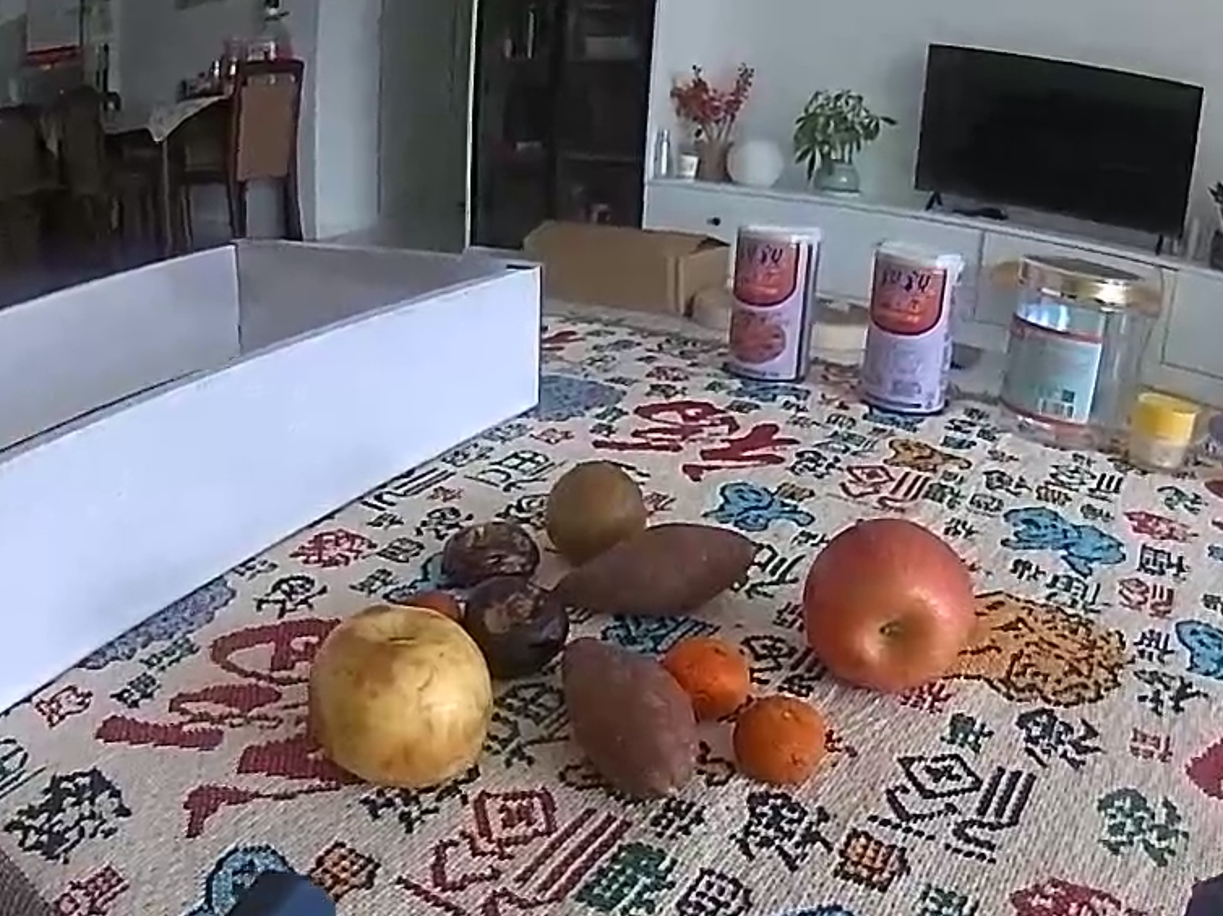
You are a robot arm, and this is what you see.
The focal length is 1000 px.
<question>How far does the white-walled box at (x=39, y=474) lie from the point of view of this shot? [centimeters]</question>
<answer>32.1 centimeters, roughly.</answer>
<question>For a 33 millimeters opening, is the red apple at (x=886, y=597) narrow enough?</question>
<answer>No.</answer>
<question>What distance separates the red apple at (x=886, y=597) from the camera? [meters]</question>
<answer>About 0.369 meters from the camera.</answer>
